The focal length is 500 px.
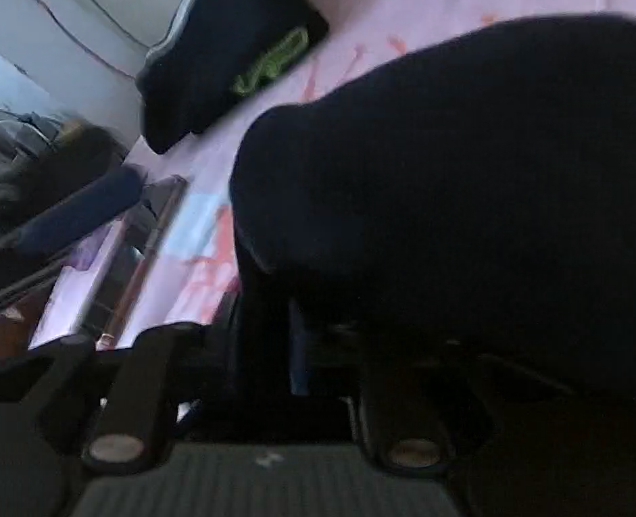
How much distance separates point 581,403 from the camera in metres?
0.070

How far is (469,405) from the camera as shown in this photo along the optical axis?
74 millimetres

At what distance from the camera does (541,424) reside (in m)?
0.067

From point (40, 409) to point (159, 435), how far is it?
0.063 feet

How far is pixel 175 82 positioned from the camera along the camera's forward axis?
0.467 m

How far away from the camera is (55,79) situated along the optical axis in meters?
0.630

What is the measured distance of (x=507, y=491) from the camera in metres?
0.055

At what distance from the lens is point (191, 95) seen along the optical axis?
0.449 meters

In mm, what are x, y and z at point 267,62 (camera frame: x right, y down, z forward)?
(-44, -172, 417)

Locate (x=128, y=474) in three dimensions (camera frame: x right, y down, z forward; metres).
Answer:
(-0.023, 0.028, 0.056)

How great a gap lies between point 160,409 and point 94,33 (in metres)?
0.739

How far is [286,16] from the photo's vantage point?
413 mm

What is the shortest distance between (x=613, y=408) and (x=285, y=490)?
5.3 cm

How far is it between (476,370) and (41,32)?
0.759 m

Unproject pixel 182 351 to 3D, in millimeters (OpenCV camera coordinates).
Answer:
(-25, 18, 89)

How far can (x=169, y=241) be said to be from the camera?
1.408ft

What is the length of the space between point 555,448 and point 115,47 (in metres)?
0.768
